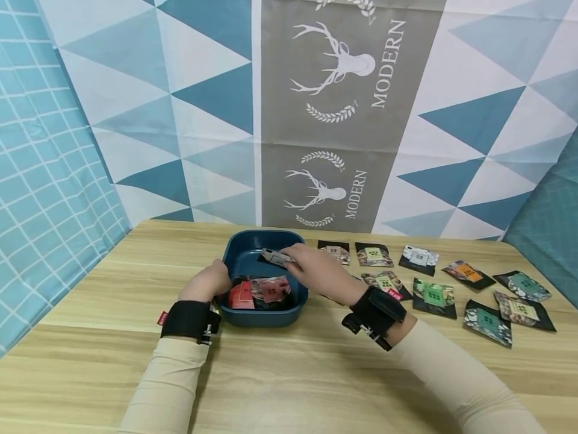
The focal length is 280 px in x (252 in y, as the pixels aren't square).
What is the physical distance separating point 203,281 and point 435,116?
21.40 inches

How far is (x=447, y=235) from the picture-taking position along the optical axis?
2.381 feet

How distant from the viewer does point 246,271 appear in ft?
1.970

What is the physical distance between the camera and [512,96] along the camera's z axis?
0.507 m

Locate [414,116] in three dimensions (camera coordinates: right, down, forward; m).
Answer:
(0.250, -0.222, 0.552)

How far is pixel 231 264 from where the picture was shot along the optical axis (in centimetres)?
60.6

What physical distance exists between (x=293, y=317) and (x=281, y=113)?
44.0 cm

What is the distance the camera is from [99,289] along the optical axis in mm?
565

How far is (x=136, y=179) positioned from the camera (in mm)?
682

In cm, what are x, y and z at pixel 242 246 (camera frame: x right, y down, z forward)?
(-10.2, 7.2, 61.8)

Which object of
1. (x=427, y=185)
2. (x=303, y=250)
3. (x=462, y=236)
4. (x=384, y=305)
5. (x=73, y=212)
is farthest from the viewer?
(x=462, y=236)

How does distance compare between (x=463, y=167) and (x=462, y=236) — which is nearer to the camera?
(x=463, y=167)

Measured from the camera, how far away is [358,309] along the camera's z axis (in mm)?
375

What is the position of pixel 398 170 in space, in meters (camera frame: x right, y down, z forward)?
(0.250, -0.119, 0.632)

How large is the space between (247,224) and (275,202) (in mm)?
115

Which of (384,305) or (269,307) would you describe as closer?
(384,305)

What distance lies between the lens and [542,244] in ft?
2.100

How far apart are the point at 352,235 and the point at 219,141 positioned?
1.371 feet

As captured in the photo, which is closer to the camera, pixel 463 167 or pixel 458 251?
pixel 463 167

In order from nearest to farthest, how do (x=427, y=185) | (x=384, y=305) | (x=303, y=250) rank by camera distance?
(x=384, y=305) < (x=303, y=250) < (x=427, y=185)

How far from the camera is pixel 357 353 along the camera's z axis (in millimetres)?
452

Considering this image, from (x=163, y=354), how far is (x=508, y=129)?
0.720 meters

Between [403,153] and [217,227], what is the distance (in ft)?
1.627
